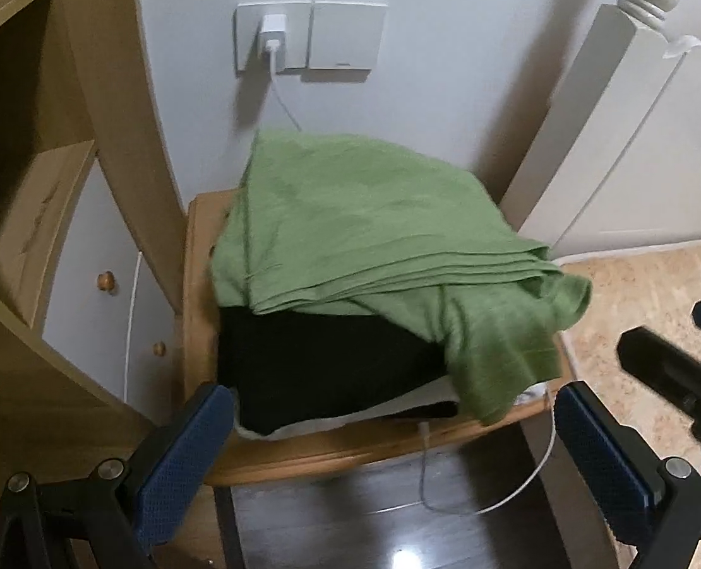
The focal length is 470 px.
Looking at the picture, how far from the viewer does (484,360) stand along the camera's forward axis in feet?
0.798

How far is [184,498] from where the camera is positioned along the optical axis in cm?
7.8

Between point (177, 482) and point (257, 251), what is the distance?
20.4 centimetres

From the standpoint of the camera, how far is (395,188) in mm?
306

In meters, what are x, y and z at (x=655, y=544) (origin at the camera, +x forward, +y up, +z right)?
(0.049, -0.039, 0.043)

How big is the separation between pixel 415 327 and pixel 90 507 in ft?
0.714

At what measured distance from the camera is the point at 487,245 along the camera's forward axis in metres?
0.273

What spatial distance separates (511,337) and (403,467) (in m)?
0.688

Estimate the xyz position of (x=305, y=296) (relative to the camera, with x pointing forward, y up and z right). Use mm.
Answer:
(261, -7, -26)

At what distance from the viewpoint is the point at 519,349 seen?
249 mm

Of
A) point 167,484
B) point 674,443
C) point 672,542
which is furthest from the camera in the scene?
point 674,443

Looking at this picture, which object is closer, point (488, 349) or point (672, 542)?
point (672, 542)

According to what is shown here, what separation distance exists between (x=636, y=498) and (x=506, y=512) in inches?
35.52

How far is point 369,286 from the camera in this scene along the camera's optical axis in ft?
0.870

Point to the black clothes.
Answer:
(312,364)

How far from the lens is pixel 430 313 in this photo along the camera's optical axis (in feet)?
0.863

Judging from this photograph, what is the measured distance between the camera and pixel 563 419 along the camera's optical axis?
0.303 ft

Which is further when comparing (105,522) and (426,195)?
(426,195)
